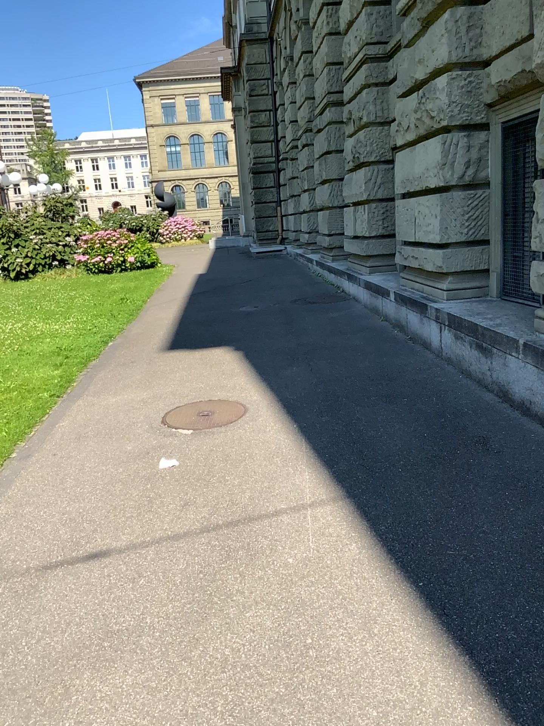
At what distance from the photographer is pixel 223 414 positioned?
184 inches

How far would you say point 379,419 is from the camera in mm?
4203

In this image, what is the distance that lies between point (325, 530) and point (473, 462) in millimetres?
1040

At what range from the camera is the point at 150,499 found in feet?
11.1

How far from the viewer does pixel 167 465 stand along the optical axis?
3824 millimetres

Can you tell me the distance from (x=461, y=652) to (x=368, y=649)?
31 cm

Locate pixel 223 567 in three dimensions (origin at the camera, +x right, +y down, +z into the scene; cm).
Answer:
(-21, 94, 266)

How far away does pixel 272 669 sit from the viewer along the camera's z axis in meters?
2.04

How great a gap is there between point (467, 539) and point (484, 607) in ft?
1.51

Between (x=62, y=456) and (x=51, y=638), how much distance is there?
1.96m

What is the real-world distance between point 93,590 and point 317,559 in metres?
0.97

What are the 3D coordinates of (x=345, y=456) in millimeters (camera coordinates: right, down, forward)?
(458, 621, 3684)

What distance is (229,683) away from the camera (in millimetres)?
1992

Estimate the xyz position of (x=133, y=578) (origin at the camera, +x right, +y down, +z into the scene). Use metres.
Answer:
(-0.60, 0.98, 2.64)

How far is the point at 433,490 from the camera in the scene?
312 cm

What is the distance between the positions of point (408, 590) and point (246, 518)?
98 centimetres

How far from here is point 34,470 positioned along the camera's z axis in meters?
3.96

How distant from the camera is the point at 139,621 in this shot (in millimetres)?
2352
